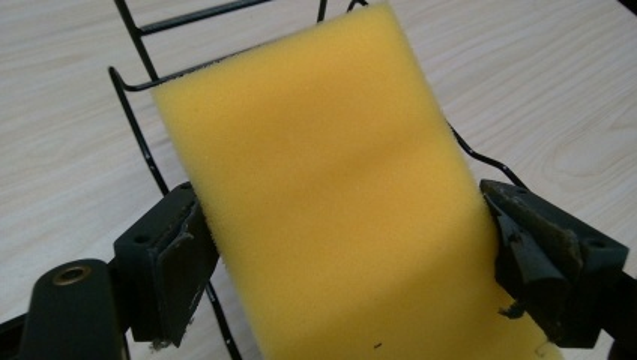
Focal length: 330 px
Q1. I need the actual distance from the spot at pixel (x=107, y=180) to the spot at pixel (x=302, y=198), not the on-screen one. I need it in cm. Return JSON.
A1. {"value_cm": 16.0}

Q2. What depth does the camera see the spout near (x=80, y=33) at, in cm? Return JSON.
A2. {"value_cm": null}

